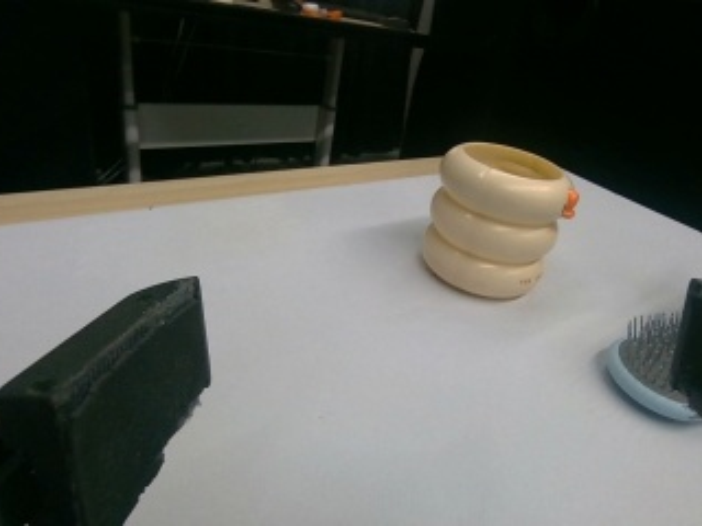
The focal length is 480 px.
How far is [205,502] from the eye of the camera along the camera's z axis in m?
0.200

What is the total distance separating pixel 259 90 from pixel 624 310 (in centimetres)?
171.4

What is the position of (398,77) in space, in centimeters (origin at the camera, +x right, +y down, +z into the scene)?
(24.5, -94.9, 242.3)

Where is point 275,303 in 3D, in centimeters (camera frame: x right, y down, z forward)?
(-4.9, 2.7, 32.3)

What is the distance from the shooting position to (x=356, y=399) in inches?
10.22

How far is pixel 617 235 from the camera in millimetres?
535

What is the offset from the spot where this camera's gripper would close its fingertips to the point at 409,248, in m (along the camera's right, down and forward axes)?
(0.032, -0.020, 0.309)

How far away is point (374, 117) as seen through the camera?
248.5cm

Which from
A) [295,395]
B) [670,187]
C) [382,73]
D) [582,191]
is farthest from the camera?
[382,73]

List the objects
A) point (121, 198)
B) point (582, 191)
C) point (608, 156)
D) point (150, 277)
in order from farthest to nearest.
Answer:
point (608, 156) > point (582, 191) > point (121, 198) > point (150, 277)

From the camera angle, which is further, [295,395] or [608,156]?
[608,156]

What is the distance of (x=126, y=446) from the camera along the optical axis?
6.6 cm

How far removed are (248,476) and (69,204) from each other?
0.295m

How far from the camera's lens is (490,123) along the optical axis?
1.610m

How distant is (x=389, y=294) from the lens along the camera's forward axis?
354 mm

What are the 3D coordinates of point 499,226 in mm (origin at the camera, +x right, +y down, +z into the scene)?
(106, -26, 332)

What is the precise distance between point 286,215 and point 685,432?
1.126 ft

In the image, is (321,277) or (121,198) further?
(121,198)

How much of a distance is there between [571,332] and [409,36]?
4.131 ft

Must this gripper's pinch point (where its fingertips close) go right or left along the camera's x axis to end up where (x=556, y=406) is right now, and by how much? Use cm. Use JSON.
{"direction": "right", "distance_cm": 10.3}

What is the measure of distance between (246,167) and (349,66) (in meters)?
0.676

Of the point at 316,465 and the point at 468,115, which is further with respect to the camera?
the point at 468,115

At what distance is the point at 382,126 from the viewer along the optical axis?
2545 mm

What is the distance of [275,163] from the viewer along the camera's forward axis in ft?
7.419

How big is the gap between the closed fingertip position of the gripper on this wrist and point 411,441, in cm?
15.4

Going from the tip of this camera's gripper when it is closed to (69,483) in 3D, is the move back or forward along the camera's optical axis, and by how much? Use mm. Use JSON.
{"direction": "back", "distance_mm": 55}

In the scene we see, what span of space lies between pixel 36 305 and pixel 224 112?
1562mm
